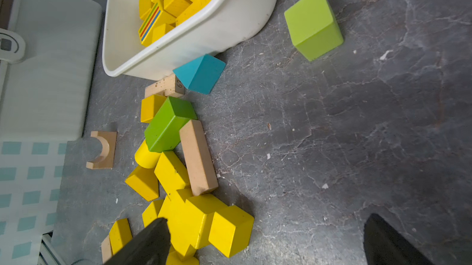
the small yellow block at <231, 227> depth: 16.3 cm
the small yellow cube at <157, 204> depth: 24.6 cm
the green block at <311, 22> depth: 13.9 cm
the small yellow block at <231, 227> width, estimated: 3.4 cm
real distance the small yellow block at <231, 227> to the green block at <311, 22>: 15.7 cm
